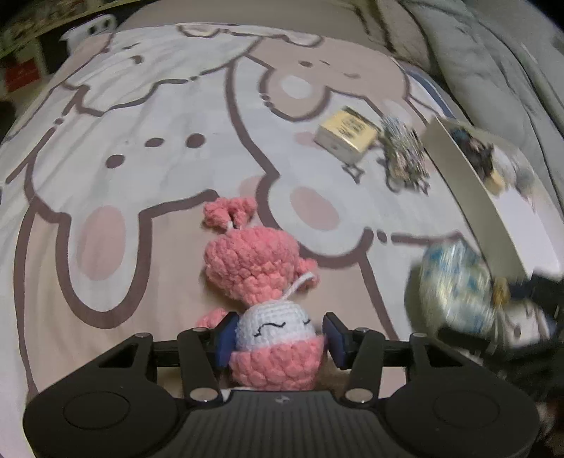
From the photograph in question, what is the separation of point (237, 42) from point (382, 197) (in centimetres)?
37.9

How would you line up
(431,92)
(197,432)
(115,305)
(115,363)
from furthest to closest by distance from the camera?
(431,92) > (115,305) > (115,363) > (197,432)

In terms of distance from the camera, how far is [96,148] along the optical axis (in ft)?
0.65

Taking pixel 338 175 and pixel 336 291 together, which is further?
pixel 338 175

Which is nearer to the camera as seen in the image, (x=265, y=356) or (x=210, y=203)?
(x=265, y=356)

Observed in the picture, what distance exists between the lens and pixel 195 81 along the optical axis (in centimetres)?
27.6

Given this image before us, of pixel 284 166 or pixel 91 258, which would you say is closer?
pixel 91 258

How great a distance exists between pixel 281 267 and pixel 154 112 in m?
0.24

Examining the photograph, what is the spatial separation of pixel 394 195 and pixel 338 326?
0.647ft

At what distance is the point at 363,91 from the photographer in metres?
0.35

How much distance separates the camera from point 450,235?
257 millimetres

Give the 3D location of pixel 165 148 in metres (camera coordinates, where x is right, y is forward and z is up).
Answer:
(-0.111, 0.220, 0.106)

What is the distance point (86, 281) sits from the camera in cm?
15.0

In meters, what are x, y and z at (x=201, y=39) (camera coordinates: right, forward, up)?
(-0.146, 0.336, 0.397)

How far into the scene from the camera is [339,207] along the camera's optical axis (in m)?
0.23

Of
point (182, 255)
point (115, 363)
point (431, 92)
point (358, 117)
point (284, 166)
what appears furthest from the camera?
point (431, 92)

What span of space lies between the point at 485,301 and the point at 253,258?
0.590ft

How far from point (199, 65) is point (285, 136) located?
199 millimetres

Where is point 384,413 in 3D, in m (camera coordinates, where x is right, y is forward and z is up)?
(0.025, 0.053, -0.038)

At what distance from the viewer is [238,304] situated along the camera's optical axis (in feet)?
0.56

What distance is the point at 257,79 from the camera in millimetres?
299

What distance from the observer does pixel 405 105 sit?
358 millimetres

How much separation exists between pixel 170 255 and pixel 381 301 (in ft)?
0.54
